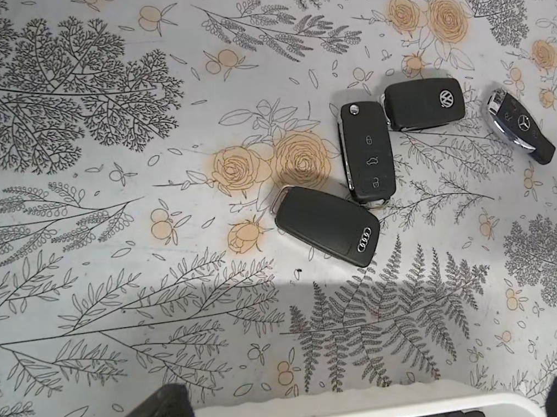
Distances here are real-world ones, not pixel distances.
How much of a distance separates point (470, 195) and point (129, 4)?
0.260m

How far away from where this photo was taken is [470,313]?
26.1cm

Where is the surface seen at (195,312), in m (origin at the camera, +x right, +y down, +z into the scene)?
(-0.043, 0.055, 0.233)

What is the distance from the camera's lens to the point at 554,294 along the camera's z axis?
0.906ft

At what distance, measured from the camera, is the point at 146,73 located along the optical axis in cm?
23.8

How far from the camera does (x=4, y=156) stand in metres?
0.225

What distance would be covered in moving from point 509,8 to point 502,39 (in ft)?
0.110

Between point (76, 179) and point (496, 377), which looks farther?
point (496, 377)

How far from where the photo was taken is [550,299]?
0.275 metres

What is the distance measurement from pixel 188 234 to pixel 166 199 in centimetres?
2.2

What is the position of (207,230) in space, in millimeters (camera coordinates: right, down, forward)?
(-38, 12, 237)

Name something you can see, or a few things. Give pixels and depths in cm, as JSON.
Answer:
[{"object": "Audi key", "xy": [327, 225], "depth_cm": 22.9}, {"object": "buttoned VW key", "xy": [366, 152], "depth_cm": 24.0}, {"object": "VW-logo key", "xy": [422, 105], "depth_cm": 25.0}]

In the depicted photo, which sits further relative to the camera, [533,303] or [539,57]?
[539,57]

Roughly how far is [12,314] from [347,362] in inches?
7.08

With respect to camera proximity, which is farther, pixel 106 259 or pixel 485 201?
pixel 485 201

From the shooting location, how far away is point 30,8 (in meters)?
0.232

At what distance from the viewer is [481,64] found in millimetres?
281

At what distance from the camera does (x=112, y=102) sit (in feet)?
0.769
